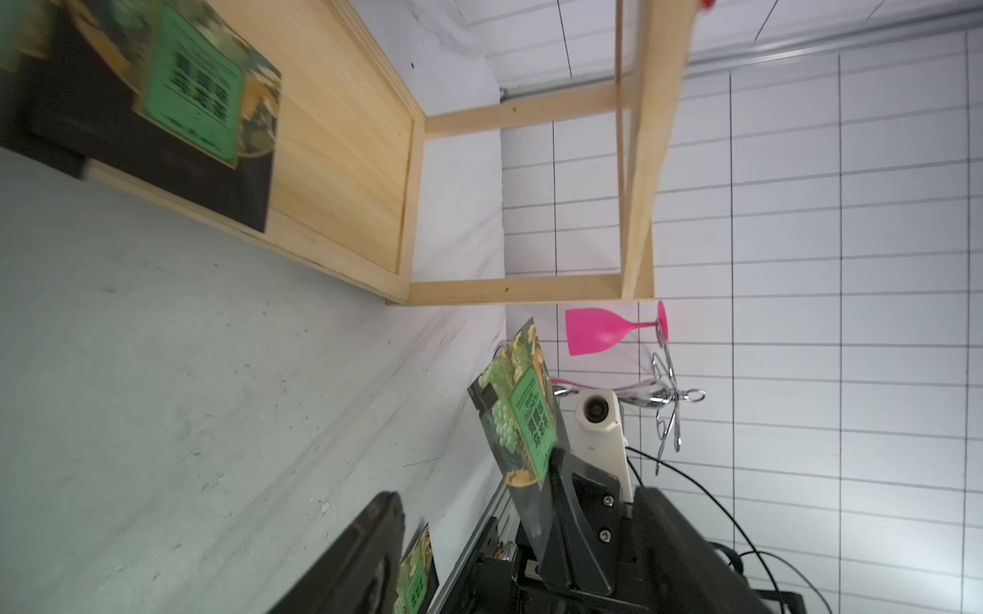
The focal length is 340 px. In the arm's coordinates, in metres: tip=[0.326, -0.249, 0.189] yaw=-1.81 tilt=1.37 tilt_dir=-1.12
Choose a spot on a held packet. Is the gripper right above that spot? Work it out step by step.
Held packet: pixel (524, 420)
Going straight down, the gripper lands at: (101, 468)
Error right in the picture ≈ 0.059 m
Error up in the picture ≈ 0.015 m
Picture right, in the arm's axes = (cos(yaw), sin(yaw)) = (cos(-1.81), sin(-1.81)) = (-0.237, -0.972)
Picture up, in the arm's axes = (-sin(yaw), cos(yaw)) = (0.972, -0.237)
Move = error right × picture right + error up × picture up = 0.059 × (-0.237, -0.972) + 0.015 × (0.972, -0.237) = (0.001, -0.061) m
Target = tip + move = (0.326, -0.249) + (0.001, -0.061) = (0.327, -0.310) m
Distance to move = √(0.001² + (-0.061)²) = 0.061 m
Lined up (within 0.02 m)? 0.061 ≥ 0.02, so no
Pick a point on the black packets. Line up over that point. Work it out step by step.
Black packets: pixel (197, 101)
Going straight down, the gripper lands at: (101, 468)
Error right in the picture ≈ -0.008 m (as if seen from straight overhead; perspective puts the point's pixel right of the landing spot)
Error up in the picture ≈ 0.144 m
Picture right, in the arm's axes = (cos(yaw), sin(yaw)) = (cos(-1.81), sin(-1.81)) = (-0.237, -0.972)
Picture up, in the arm's axes = (-sin(yaw), cos(yaw)) = (0.972, -0.237)
Move = error right × picture right + error up × picture up = -0.008 × (-0.237, -0.972) + 0.144 × (0.972, -0.237) = (0.142, -0.026) m
Target = tip + move = (0.326, -0.249) + (0.142, -0.026) = (0.468, -0.275) m
Distance to move = √(0.142² + (-0.026)²) = 0.144 m
Lined up to begin with (within 0.02 m)? 0.144 ≥ 0.02, so no
